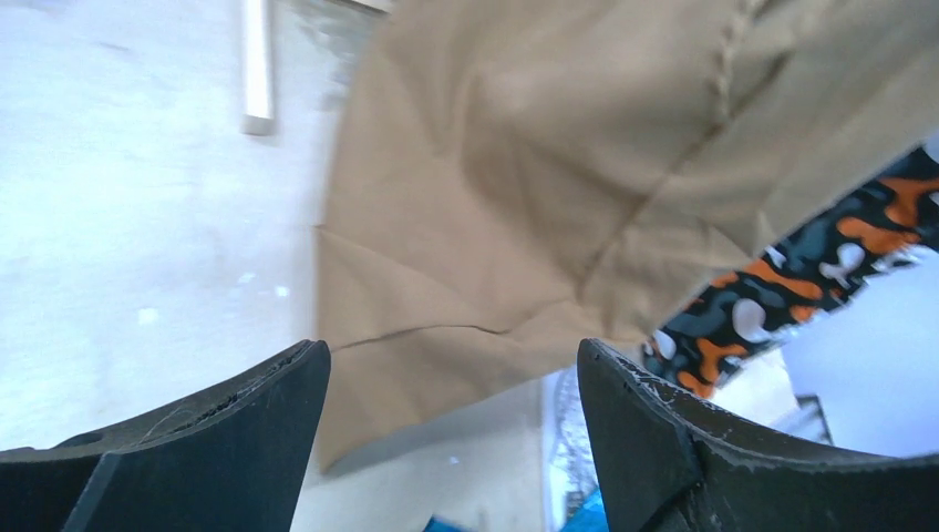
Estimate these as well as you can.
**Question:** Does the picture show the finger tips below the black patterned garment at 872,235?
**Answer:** Yes.

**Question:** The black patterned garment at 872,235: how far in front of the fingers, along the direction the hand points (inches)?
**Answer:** 6.6 in more.

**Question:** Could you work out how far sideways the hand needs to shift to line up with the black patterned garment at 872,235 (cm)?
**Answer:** 29.6 cm to the right, more or less.

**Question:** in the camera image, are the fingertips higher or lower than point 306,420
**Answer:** In the camera image, the fingertips appear higher than point 306,420.

